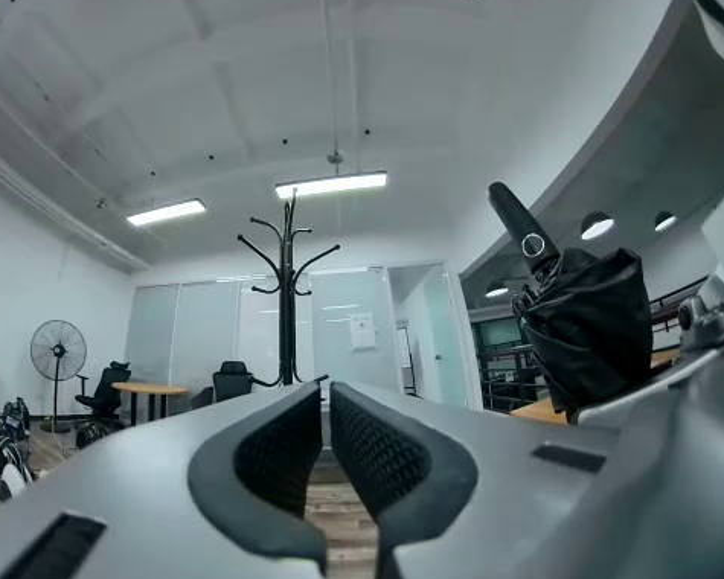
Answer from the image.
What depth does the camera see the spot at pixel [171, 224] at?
Approximately 3.53 m.
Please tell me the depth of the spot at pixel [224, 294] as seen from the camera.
3.31 m or so.
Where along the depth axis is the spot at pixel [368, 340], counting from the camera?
It's about 3.30 m away.
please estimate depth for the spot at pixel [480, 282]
6.12 m from the camera.
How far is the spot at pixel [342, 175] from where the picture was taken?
2.36 m or so.
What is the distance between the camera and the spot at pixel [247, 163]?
Approximately 2.82 m.
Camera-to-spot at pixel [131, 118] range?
Roughly 1.58 m from the viewpoint.
